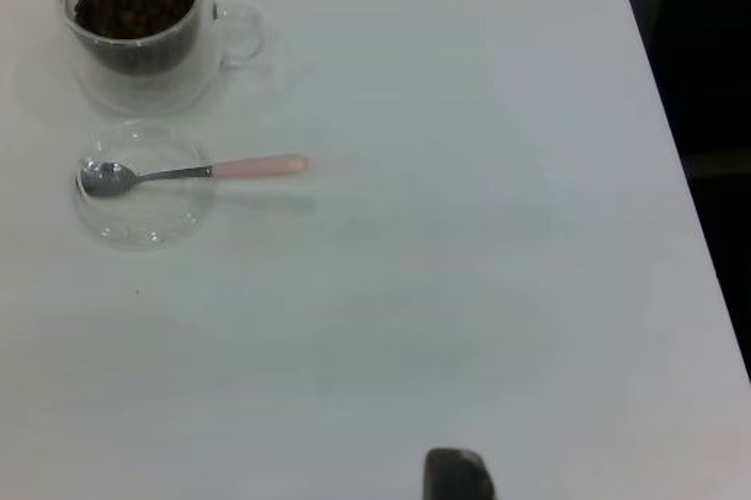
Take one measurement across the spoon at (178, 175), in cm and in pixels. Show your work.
Actual size: about 13.6 cm
Opposite edges: (80, 180), (298, 171)
Size in the image = sqrt((298 - 80)^2 + (180 - 171)^2) = 218 px
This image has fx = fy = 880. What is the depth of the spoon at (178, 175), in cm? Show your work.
Distance = focal length * actual size / size in the image = 880 * 13.6 / 218 = 54.9 cm
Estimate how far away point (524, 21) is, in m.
0.616
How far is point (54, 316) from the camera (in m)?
0.508
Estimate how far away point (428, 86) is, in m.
0.589
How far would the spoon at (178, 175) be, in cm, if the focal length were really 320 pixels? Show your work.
Distance = focal length * actual size / size in the image = 320 * 13.6 / 218 = 20.0 cm
